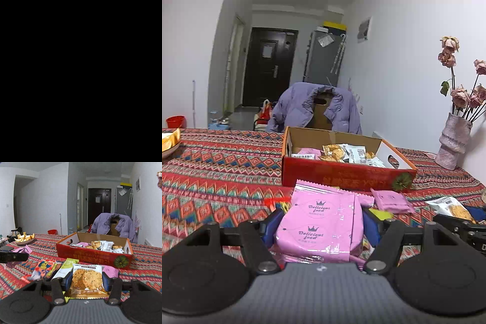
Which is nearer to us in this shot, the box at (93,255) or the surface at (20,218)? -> For the box at (93,255) versus the surface at (20,218), closer to the camera is the box at (93,255).
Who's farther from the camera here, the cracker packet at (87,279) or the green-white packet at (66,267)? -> Of the cracker packet at (87,279) and the green-white packet at (66,267), the more remote from the camera is the green-white packet.
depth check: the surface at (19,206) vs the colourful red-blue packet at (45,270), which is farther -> Between the colourful red-blue packet at (45,270) and the surface at (19,206), the one that lies farther from the camera is the surface at (19,206).
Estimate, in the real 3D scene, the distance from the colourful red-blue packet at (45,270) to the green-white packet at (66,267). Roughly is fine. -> As the crow flies, the colourful red-blue packet at (45,270) to the green-white packet at (66,267) is 77 mm.
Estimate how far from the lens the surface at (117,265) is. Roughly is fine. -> From the lens, the surface at (117,265) is about 333 mm away.
